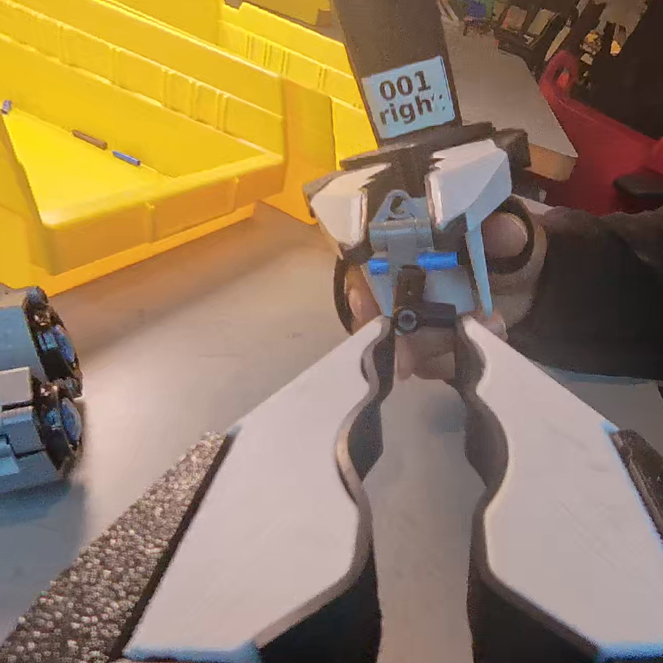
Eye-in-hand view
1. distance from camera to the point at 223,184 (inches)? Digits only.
15.2
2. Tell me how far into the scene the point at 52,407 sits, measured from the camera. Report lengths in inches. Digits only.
8.4
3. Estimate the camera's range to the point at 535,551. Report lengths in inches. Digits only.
2.7
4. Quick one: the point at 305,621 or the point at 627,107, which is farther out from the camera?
point at 627,107
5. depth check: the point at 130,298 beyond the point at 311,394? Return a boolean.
True
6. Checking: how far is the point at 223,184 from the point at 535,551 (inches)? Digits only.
13.8
